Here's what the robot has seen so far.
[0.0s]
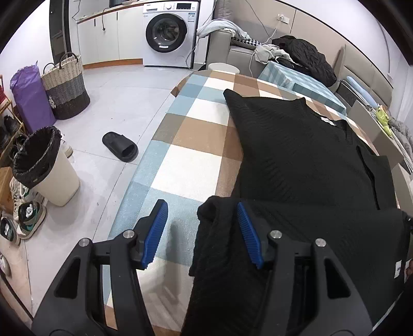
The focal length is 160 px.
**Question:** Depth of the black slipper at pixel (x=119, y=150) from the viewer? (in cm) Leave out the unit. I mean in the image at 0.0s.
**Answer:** 70.1

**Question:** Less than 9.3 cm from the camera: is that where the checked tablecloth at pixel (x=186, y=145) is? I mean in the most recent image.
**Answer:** No.

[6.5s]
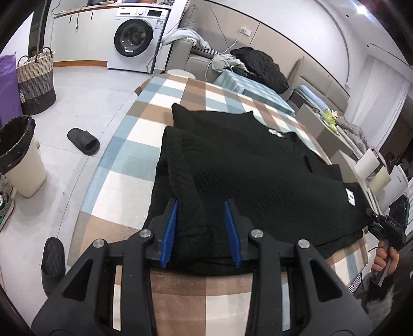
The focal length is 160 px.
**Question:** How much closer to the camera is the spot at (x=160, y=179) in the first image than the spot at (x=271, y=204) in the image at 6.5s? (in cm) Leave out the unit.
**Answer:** 3.0

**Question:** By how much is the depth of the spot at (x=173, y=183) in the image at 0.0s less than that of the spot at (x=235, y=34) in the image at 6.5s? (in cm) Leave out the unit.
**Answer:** 157.3

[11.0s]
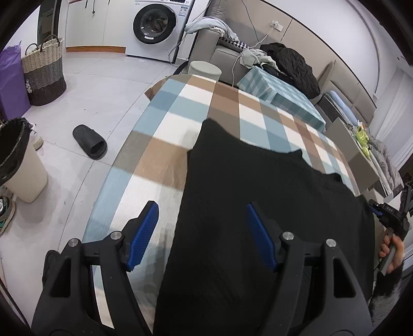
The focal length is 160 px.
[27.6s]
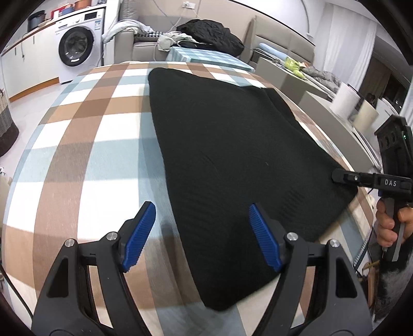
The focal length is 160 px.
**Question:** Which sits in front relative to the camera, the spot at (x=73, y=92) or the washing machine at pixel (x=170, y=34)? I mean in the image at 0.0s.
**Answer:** spot at (x=73, y=92)

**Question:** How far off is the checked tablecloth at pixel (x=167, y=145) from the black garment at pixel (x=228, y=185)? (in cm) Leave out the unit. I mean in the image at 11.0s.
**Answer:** 9.0

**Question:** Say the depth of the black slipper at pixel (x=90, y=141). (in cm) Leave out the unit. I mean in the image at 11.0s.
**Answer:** 60.8

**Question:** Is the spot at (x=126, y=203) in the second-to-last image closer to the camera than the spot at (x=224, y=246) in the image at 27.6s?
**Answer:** No.

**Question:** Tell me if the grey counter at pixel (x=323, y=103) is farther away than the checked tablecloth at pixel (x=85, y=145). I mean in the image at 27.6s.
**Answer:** Yes.

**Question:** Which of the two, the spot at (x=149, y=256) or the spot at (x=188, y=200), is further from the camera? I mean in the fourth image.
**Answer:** spot at (x=188, y=200)

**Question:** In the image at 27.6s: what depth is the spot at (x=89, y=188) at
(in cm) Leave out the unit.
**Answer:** 12.3

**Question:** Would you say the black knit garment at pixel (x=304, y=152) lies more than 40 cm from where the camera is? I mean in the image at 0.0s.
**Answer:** No.

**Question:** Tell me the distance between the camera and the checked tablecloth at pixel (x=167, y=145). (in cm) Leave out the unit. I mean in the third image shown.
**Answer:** 20.1

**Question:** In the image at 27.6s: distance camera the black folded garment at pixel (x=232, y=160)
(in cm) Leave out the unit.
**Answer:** 17.6

